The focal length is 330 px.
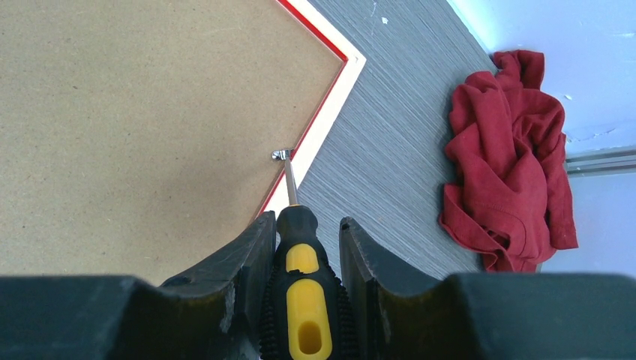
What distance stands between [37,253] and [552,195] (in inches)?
19.79

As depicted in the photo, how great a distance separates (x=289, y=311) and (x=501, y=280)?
77mm

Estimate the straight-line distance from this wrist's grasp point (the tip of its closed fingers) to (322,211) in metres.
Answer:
0.140

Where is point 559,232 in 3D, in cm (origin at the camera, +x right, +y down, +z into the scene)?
(30.9, 6.1, 40.3)

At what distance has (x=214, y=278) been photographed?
79 millimetres

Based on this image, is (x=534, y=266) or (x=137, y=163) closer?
(x=137, y=163)

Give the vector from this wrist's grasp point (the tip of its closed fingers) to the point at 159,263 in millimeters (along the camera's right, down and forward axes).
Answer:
(-100, 35, 66)

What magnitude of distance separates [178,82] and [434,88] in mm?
281

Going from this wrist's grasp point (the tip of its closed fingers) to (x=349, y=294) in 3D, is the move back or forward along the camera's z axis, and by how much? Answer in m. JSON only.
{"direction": "back", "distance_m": 0.034}

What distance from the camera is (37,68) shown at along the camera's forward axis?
19.1 cm

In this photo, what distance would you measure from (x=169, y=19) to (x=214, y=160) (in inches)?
4.13

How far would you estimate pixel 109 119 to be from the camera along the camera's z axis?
0.678 ft

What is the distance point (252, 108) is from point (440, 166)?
22.8 cm

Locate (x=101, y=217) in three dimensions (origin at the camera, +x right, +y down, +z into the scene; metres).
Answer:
(-0.133, 0.021, 0.201)

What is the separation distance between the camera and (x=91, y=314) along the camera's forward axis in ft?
0.105

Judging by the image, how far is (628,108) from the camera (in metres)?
0.433

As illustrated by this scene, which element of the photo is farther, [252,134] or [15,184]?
[252,134]

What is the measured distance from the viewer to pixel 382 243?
0.320 m

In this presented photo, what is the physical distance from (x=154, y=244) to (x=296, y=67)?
0.178m

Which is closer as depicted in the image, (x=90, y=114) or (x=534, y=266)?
(x=90, y=114)

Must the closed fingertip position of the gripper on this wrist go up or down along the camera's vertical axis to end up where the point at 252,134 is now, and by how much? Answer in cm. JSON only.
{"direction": "up", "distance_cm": 5.7}

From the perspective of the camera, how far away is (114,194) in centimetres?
20.5

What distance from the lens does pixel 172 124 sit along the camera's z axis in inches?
8.86

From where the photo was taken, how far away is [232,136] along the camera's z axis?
246 millimetres

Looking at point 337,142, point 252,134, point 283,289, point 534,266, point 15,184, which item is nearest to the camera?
point 283,289

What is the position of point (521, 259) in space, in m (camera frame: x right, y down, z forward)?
(0.252, 0.091, 0.390)

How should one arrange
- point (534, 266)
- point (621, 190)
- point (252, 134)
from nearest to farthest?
point (252, 134) → point (534, 266) → point (621, 190)
